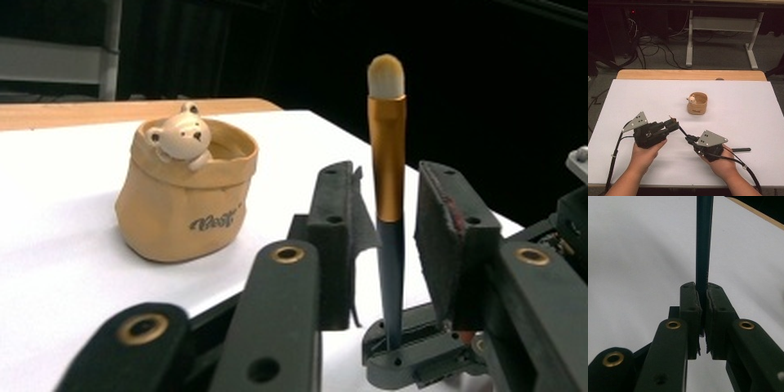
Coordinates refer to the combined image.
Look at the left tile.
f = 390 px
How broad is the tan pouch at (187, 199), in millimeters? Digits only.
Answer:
76
